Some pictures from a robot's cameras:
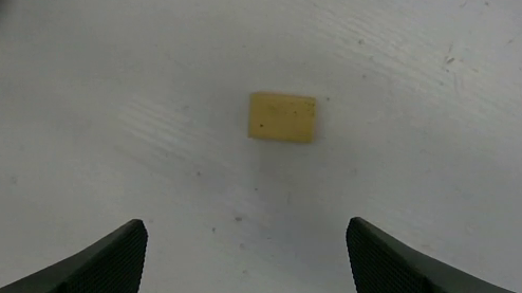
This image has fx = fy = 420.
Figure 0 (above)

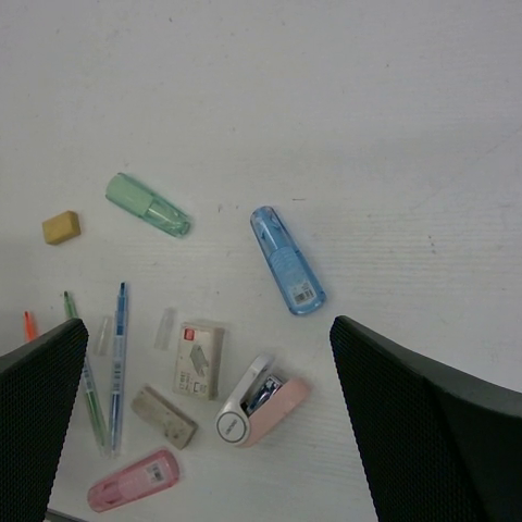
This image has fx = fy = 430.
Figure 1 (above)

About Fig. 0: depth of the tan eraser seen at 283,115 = 0.204 m.
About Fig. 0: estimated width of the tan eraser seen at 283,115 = 0.023 m.
